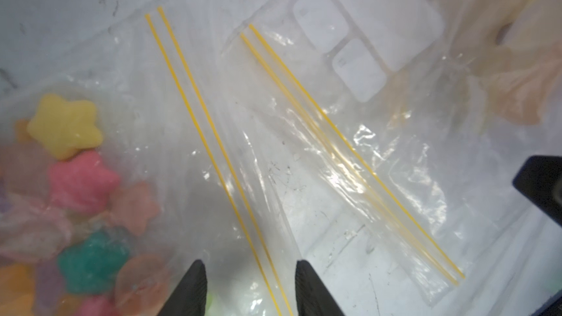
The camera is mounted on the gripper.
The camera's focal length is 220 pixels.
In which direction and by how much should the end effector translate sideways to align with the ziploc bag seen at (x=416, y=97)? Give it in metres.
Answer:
Right by 0.096m.
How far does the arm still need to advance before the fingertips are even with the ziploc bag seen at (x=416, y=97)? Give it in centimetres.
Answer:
6.6cm.
